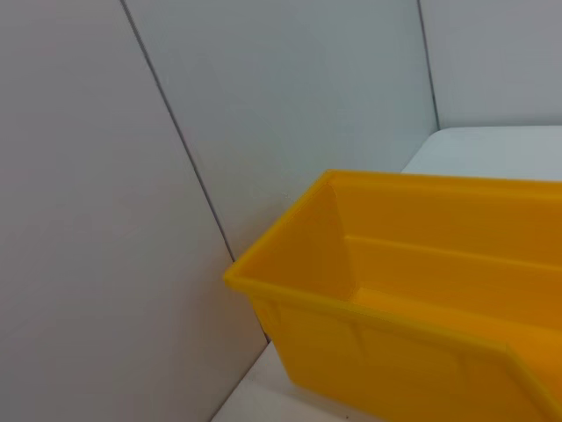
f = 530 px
1. Does the surface at (227,338) appear closer to the camera than the surface at (78,30) in this picture?
a) Yes
b) No
b
2. What's the distance to the surface at (459,200) from the camera position?
a) 0.630 m
b) 0.206 m
c) 0.118 m
d) 0.361 m
d
3. How far back from the lens is the surface at (465,313)?
a) 0.412 m
b) 0.670 m
c) 1.090 m
d) 0.254 m
a
4. Which is closer to where the photo was taken from, the surface at (453,18) or the surface at (306,228)?
a) the surface at (306,228)
b) the surface at (453,18)
a
5. How far away from the viewer does the surface at (169,326) sit?
a) 0.365 m
b) 0.260 m
a
6. How far do you reckon the surface at (169,326) is from the surface at (465,313)?
a) 0.222 m
b) 0.143 m
c) 0.347 m
a
7. In three-dimensional space, how far apart are the surface at (453,18) and the surface at (306,228)?
a) 0.570 m
b) 0.360 m
b
